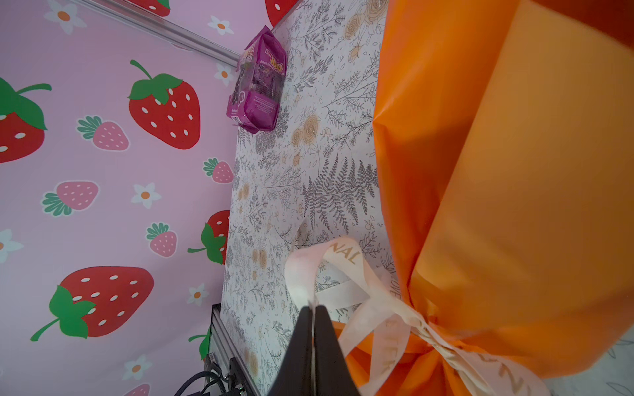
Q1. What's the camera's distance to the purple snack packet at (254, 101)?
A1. About 42.3 centimetres.

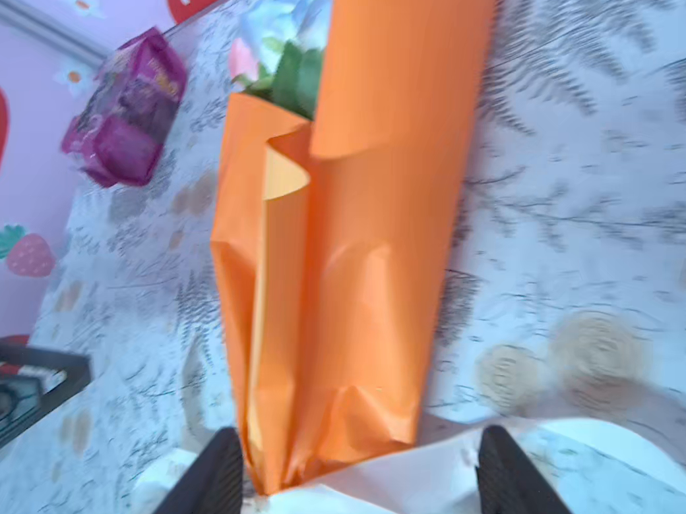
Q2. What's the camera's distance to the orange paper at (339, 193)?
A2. About 21.4 centimetres.

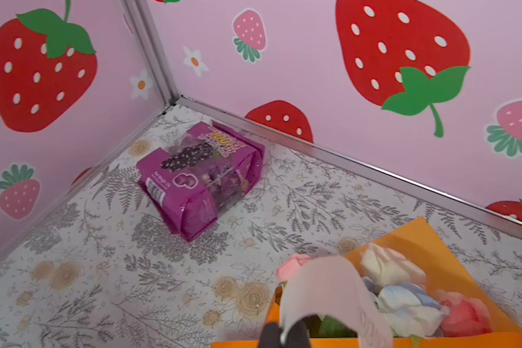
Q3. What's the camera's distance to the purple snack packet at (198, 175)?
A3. About 55.9 centimetres.

